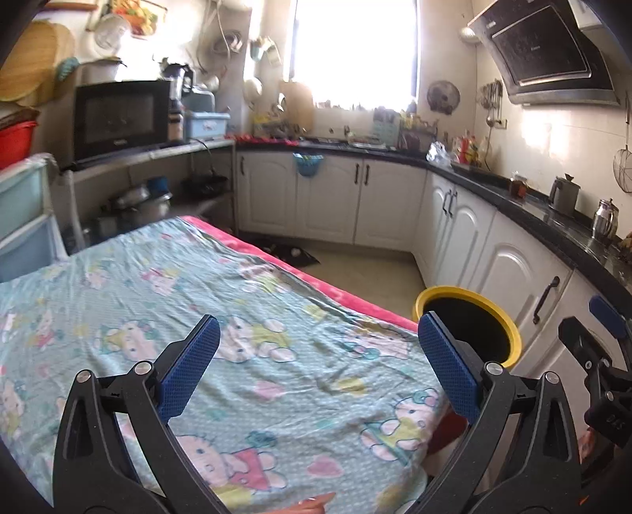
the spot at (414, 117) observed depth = 1633 millimetres
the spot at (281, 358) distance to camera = 292 millimetres
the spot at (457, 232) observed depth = 937 millimetres
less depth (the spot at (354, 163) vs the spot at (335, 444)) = the spot at (335, 444)
